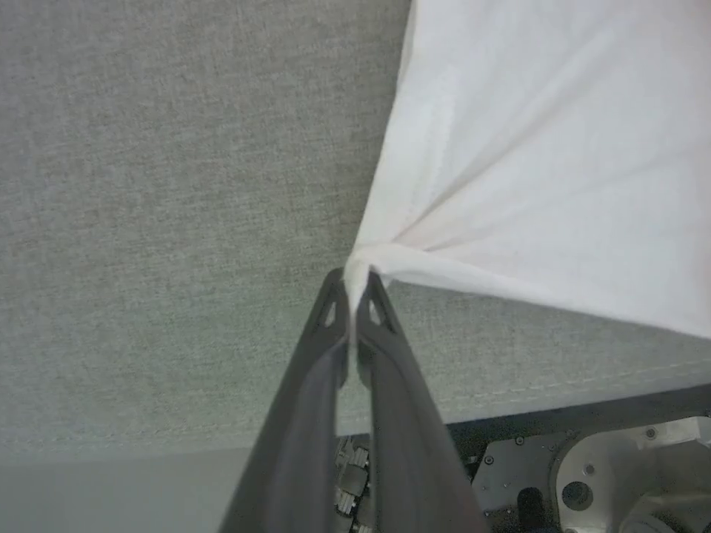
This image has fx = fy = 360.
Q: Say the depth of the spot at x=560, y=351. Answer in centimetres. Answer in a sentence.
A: The range from the camera to the spot at x=560, y=351 is 12.9 cm.
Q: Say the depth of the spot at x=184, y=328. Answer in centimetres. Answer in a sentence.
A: The range from the camera to the spot at x=184, y=328 is 12.6 cm.
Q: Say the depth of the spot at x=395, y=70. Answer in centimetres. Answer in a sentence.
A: The range from the camera to the spot at x=395, y=70 is 10.9 cm.
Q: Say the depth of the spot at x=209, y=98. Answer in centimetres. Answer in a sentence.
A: The range from the camera to the spot at x=209, y=98 is 11.3 cm.
